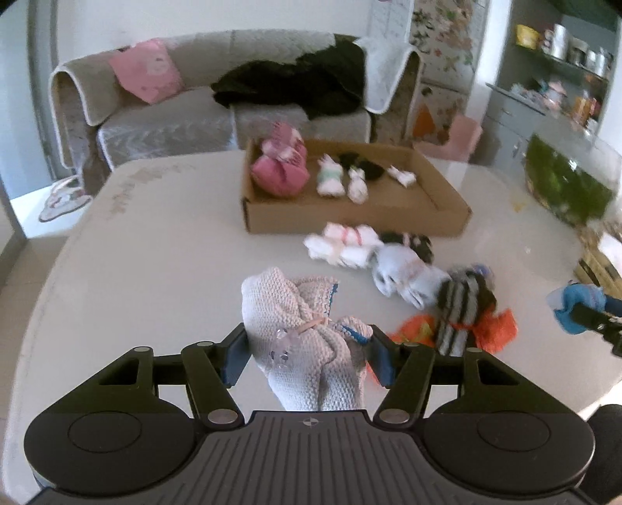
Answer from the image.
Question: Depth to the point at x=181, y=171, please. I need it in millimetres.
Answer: Around 478 mm

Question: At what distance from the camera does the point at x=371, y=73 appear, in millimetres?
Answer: Around 1057 mm

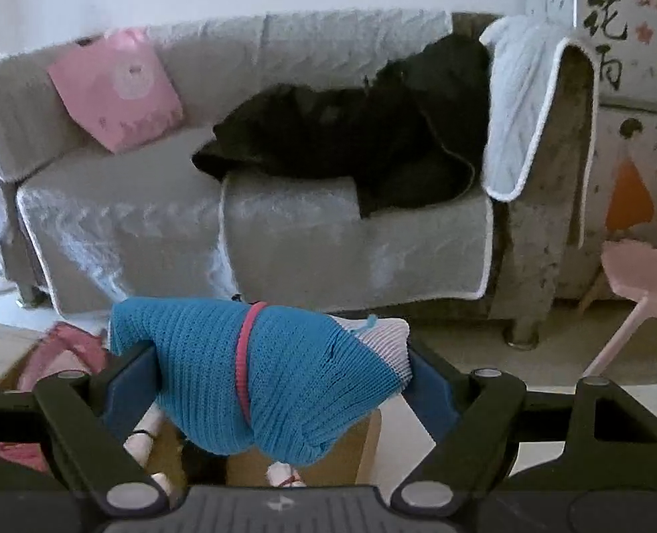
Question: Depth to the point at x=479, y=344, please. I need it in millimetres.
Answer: Around 1231 mm

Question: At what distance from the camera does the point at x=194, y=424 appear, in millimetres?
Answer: Around 121 mm

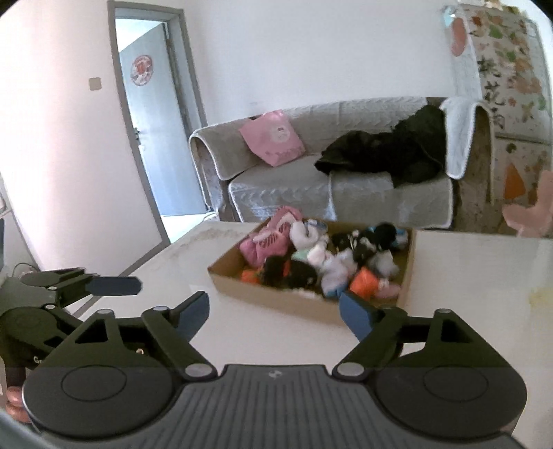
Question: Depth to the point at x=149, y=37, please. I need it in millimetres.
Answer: Around 1643 mm

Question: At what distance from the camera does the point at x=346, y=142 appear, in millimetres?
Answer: Around 1215 mm

